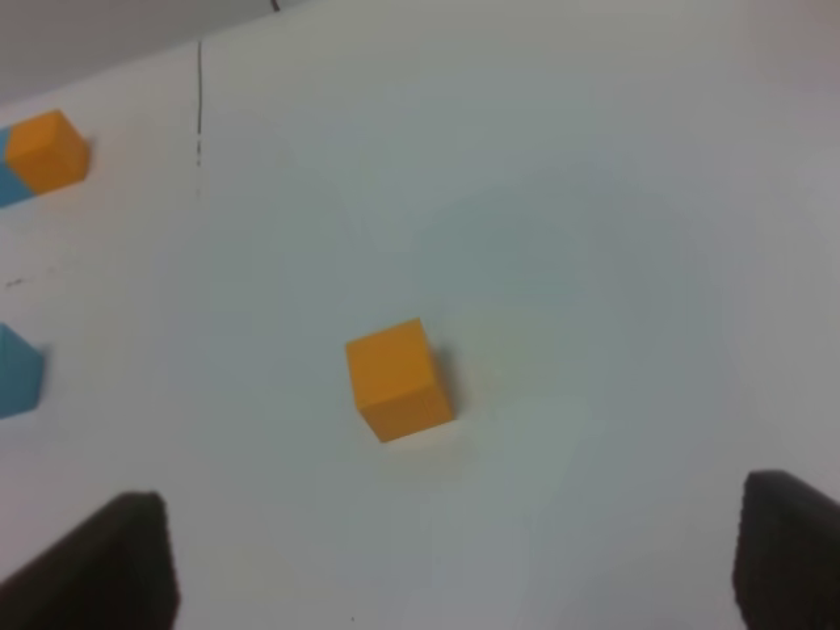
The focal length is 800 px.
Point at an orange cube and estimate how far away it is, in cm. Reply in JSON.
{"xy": [397, 378], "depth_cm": 38.0}
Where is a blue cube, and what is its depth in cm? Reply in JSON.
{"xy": [16, 374], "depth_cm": 46.7}
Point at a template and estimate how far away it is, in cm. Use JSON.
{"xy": [49, 150], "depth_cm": 57.5}
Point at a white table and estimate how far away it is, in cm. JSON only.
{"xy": [591, 263], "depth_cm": 45.3}
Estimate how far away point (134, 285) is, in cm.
51.7
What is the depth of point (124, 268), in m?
0.528
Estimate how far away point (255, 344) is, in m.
0.470
